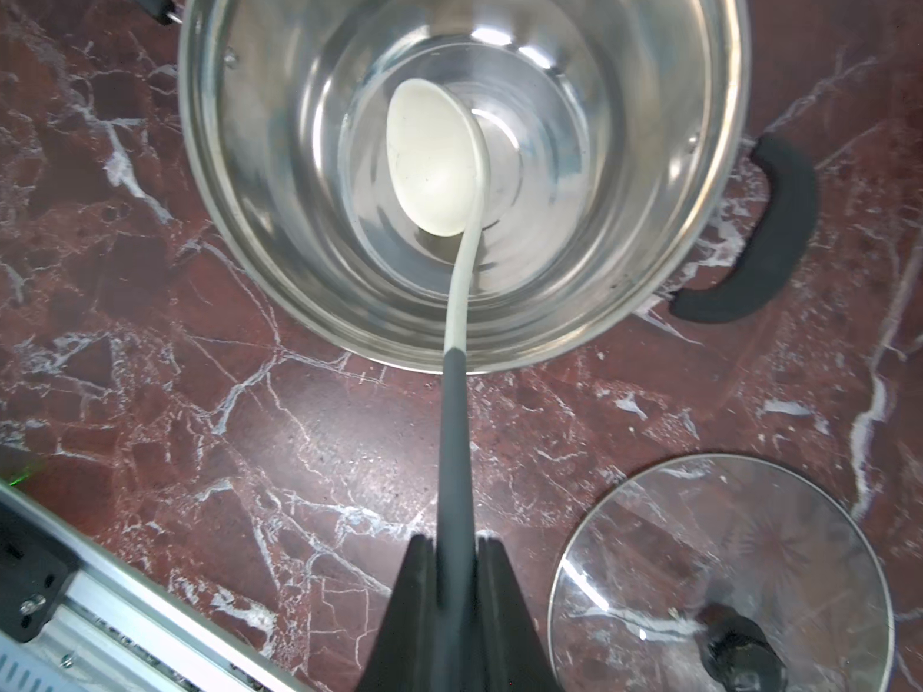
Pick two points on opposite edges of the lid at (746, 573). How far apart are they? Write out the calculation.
Physical size ≈ 23.7 cm
Endpoints: (557, 573), (882, 573)
Size in the image = 882 - 557 = 325 px
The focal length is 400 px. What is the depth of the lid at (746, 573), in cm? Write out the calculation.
Distance = focal length * physical size / size in the image = 400 * 23.7 / 325 = 29.2 cm
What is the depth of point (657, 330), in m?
0.295
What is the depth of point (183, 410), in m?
0.311
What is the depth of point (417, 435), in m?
0.304
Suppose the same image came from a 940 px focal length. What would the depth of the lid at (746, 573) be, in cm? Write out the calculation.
Distance = focal length * physical size / size in the image = 940 * 23.7 / 325 = 68.5 cm
